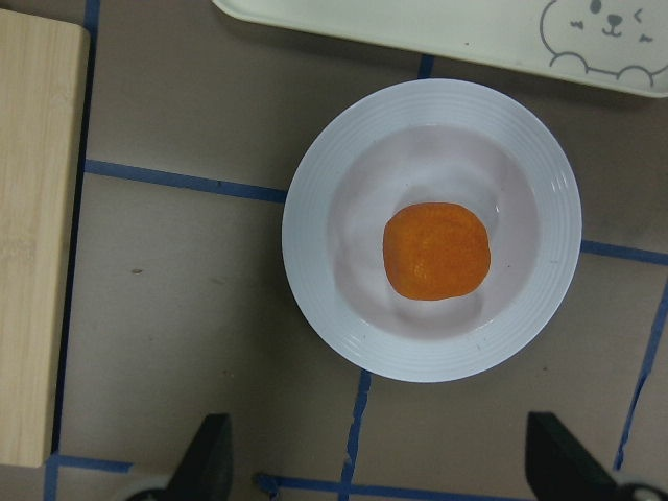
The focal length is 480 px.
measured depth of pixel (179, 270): 0.372 m
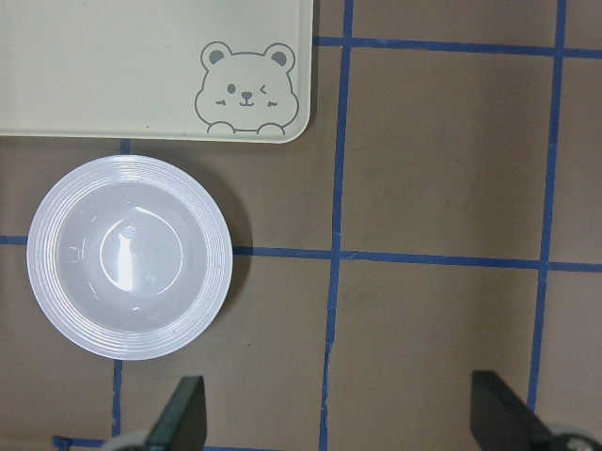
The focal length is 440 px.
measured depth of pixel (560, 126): 0.490 m
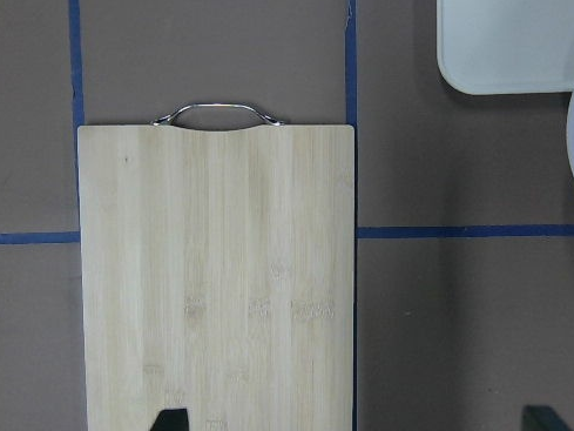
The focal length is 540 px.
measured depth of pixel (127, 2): 0.484 m
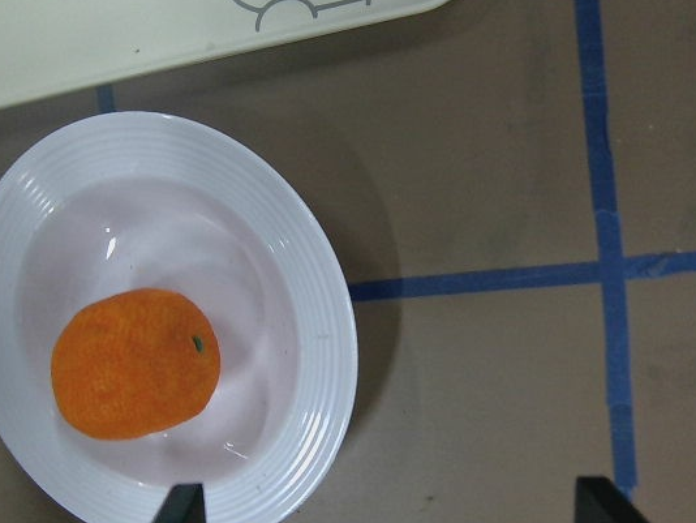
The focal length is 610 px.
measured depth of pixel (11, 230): 0.317 m
